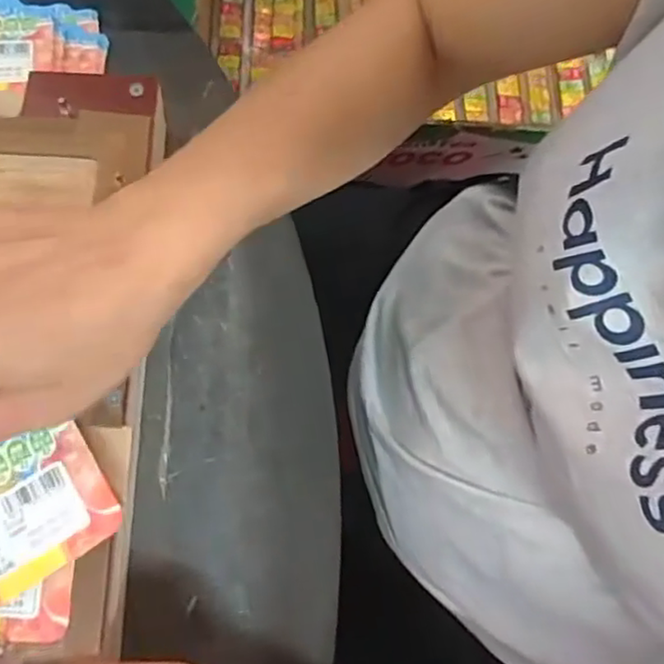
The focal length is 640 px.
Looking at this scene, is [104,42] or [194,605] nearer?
[194,605]

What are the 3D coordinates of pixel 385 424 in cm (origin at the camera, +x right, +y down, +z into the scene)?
(3.1, 5.8, 44.3)

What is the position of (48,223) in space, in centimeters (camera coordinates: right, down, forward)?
(-11.4, -4.3, 23.7)

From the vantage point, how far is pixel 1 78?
1.178 feet

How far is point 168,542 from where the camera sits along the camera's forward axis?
0.338 meters

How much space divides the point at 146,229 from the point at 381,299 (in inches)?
10.21

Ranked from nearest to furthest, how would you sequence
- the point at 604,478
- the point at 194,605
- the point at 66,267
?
the point at 66,267 → the point at 604,478 → the point at 194,605

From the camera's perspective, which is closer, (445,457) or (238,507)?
(238,507)

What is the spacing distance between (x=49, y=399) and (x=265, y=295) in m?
0.160

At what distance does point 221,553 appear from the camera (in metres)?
0.345

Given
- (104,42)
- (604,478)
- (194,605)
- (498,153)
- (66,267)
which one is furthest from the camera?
(498,153)

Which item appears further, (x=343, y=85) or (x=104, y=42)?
(x=104, y=42)

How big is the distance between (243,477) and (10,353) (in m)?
0.166

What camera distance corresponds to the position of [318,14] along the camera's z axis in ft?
2.602

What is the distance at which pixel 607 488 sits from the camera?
264 millimetres

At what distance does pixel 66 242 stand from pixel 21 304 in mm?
30

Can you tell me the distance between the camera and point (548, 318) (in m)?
0.291

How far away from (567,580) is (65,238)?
31.8cm

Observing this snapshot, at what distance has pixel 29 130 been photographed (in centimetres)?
31.1

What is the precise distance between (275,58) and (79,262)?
61.4 centimetres

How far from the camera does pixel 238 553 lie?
346mm

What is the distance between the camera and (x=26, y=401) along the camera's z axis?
23.1 centimetres

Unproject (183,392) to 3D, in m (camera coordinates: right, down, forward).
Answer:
(-0.085, 0.033, 0.354)
